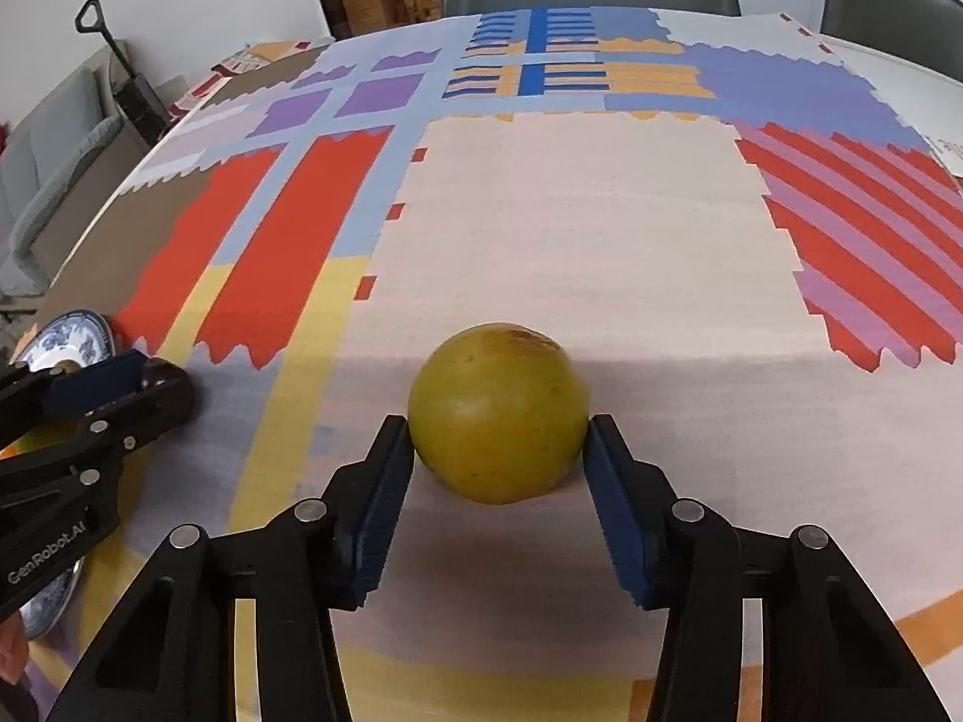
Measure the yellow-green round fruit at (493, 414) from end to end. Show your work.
Physical span ≈ 4.6 cm
Edges: (411, 436), (587, 390)
Apparent span = √((587 − 411)² + (436 − 390)²) = 182 px
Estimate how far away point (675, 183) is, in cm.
20.3
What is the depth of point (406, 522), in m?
0.124
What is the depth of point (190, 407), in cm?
15.2
